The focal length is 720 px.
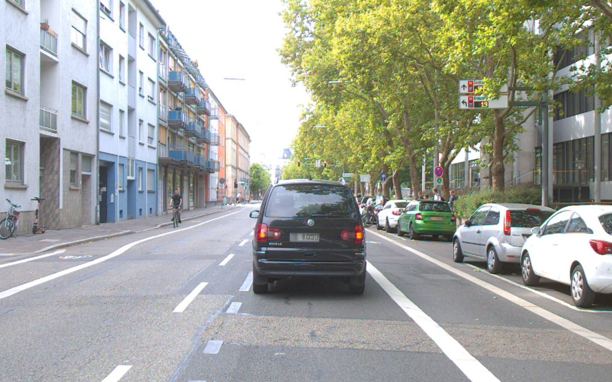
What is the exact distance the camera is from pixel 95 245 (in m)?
22.0

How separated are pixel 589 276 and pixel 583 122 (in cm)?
4521

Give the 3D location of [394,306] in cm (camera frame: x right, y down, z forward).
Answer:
(124, 154, 1010)

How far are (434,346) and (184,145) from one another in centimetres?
5558

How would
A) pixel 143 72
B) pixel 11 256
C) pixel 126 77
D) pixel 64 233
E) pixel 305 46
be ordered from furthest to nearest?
pixel 305 46, pixel 143 72, pixel 126 77, pixel 64 233, pixel 11 256

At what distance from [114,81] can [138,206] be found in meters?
8.43

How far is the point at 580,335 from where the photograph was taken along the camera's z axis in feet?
26.8

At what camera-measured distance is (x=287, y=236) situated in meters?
10.2

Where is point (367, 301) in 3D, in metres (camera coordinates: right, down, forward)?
(0.90, 1.53, 10.48)

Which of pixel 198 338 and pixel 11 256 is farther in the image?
pixel 11 256

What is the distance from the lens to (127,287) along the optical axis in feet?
38.7

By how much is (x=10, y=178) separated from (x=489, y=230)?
18.0m

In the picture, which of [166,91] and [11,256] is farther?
[166,91]

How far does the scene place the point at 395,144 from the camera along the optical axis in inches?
2311

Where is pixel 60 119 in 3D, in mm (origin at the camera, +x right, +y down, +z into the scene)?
(-9715, -2695, 28705)

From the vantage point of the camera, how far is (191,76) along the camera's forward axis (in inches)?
2613

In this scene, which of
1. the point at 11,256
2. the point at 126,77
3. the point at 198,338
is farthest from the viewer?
the point at 126,77

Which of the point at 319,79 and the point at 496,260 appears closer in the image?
the point at 496,260

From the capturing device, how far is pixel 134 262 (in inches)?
636

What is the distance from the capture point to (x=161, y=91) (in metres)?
51.8

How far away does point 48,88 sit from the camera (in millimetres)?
28648

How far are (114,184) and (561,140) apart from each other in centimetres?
3530

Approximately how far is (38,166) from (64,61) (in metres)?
5.07
